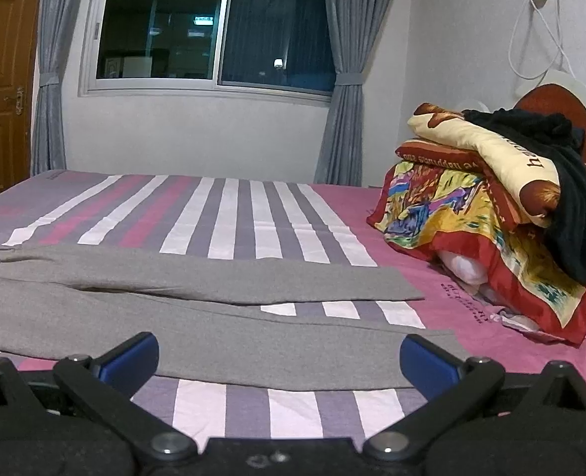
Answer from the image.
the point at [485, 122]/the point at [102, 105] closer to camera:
the point at [485, 122]
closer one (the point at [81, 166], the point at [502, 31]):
the point at [502, 31]
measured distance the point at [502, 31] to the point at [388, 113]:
1.07 meters
